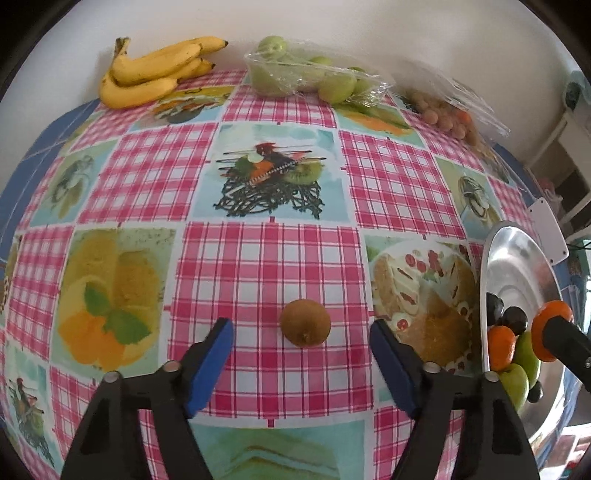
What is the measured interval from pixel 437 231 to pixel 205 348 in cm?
19.6

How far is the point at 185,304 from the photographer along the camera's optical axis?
0.405 feet

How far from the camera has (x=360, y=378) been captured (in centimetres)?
11.9

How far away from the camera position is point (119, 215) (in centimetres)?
13.9

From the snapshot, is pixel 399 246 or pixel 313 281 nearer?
pixel 313 281

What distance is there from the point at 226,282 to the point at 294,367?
0.211 ft

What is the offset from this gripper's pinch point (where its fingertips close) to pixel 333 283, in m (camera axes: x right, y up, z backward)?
(0.022, 0.020, -0.012)

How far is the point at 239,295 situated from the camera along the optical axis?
0.131 m

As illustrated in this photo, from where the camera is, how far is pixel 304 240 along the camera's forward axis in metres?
0.151

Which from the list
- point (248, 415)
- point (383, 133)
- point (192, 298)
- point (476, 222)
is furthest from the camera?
point (383, 133)

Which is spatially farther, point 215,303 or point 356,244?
point 356,244

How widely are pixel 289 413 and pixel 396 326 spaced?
0.087 m

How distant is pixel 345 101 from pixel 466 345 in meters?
0.294

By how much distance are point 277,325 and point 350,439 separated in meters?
0.086

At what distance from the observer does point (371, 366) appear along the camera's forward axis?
0.123 meters

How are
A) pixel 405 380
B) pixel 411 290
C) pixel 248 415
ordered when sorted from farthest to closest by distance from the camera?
pixel 411 290
pixel 248 415
pixel 405 380

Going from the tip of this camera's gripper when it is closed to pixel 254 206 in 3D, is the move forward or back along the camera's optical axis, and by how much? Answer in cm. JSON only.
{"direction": "forward", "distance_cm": 2.7}

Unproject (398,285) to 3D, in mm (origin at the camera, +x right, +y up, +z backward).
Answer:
(69, -18, -148)

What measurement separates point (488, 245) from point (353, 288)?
0.404ft

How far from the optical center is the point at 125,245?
13.1 centimetres

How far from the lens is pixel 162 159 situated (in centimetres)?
16.7

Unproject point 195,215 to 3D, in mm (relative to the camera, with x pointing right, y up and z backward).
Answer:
(-74, 32, -149)

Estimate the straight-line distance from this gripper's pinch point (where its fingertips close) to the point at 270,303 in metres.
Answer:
0.019

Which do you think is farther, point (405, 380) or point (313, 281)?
point (313, 281)

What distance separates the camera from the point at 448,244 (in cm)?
17.1

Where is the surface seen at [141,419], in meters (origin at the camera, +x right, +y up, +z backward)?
(-0.096, -0.097, -0.087)

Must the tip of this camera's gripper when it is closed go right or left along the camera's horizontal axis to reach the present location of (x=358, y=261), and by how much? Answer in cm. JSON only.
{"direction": "right", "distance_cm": 4.0}
